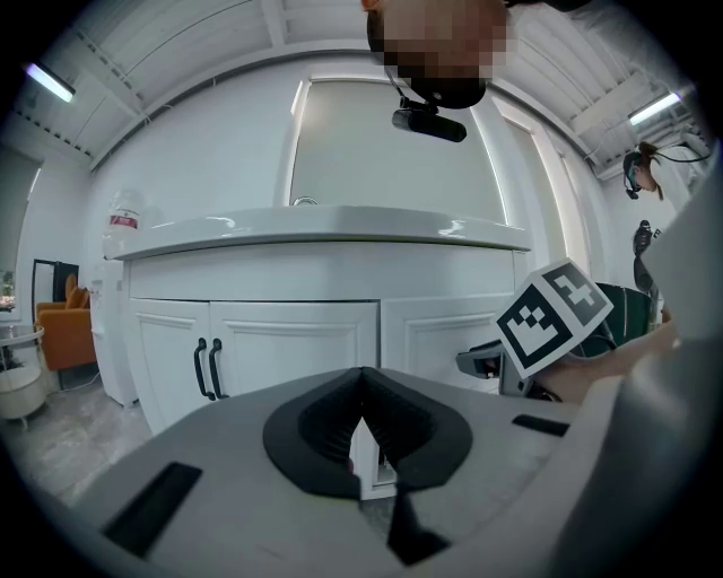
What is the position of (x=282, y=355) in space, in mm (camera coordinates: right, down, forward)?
(-118, 108, 246)

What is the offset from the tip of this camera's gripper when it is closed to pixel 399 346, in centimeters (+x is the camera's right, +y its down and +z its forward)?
(5.6, 3.8, 13.9)

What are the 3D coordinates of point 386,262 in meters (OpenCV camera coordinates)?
(0.045, -0.038, 0.258)

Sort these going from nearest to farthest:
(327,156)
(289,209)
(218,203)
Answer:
(289,209)
(218,203)
(327,156)

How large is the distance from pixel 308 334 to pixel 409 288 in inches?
6.75

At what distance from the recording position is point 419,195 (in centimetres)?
93.3

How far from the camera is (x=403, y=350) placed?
24.9 centimetres

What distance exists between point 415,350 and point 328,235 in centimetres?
22.0

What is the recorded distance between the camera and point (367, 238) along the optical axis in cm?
25.0

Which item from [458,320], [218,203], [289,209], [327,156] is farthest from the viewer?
[327,156]

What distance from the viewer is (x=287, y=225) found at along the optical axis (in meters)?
0.227

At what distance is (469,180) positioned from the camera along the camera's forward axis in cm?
95.6

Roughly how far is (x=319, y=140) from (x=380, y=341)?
1.281 meters

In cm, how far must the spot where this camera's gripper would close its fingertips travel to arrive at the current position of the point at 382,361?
15.1

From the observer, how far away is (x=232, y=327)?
24.0 cm

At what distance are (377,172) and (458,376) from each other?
1094mm

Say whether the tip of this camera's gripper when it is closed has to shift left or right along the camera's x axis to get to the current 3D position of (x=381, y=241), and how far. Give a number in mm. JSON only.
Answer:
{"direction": "right", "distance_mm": 29}

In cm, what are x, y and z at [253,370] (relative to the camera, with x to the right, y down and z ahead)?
(-17.3, 14.1, 24.1)

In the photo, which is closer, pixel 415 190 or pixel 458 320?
pixel 458 320

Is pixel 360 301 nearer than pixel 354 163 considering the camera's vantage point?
Yes

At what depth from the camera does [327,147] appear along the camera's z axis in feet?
2.994

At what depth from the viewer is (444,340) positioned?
0.254 meters

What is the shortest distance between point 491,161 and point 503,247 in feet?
4.664

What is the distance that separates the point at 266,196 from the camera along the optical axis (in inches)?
27.61

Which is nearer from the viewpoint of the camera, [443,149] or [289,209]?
[289,209]

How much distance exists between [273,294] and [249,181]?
0.828 metres

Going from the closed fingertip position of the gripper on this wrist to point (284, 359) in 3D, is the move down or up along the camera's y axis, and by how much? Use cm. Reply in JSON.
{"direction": "down", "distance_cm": 6.2}
